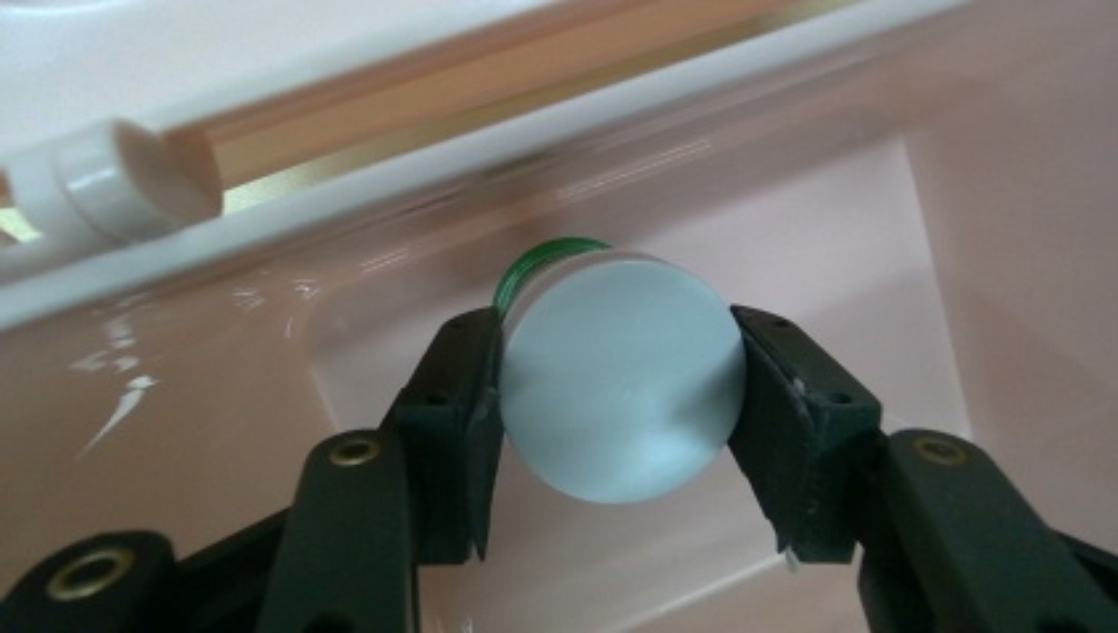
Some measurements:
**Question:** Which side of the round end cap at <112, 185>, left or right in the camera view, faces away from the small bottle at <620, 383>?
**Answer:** Left

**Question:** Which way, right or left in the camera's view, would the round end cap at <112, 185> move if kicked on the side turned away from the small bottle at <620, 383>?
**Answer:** Right

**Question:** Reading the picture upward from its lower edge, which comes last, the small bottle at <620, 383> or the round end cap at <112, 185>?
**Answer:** The round end cap

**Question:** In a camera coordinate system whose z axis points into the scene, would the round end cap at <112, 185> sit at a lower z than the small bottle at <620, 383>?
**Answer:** Yes

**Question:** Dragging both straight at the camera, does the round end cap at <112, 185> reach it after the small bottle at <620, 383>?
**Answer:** No

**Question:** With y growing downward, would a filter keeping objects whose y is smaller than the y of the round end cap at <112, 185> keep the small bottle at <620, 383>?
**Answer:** No

